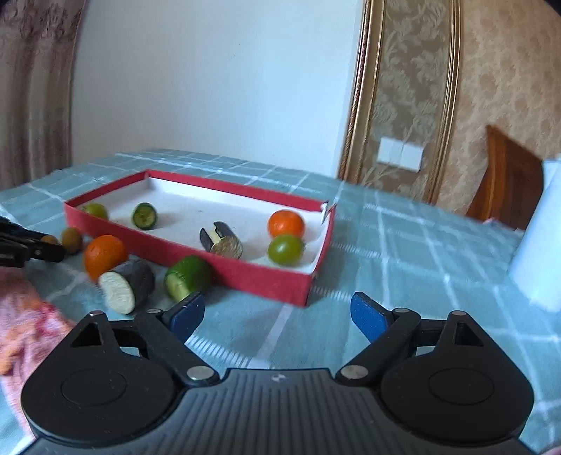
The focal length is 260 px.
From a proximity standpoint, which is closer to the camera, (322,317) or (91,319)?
(91,319)

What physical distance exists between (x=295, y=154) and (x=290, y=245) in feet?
2.405

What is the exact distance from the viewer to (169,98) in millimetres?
847

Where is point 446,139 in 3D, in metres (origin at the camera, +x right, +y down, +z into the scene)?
(0.623, -0.348, 0.785)

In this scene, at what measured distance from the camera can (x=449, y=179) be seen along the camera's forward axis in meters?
0.892

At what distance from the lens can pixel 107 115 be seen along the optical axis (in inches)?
34.05

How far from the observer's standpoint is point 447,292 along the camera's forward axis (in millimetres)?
256

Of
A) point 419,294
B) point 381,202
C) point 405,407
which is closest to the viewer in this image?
point 405,407

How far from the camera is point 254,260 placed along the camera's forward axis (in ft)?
0.873

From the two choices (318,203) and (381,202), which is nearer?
(318,203)

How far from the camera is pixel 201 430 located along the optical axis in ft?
0.122

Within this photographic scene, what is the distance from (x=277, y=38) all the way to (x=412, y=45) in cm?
48.4

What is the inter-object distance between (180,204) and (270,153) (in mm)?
621

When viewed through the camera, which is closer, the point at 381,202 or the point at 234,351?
the point at 234,351

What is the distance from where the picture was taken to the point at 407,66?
68.6 cm

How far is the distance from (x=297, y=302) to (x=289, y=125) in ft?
2.627

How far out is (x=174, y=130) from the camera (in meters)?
0.899

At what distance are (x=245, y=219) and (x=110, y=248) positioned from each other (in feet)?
0.630

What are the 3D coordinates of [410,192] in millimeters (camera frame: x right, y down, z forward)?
(487, -152, 875)

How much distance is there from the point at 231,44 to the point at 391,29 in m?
0.569

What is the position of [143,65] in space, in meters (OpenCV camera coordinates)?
(-0.538, -0.672, 0.784)

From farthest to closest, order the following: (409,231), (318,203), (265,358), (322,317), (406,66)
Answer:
(406,66) > (409,231) > (318,203) > (322,317) > (265,358)

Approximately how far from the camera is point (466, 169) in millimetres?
868
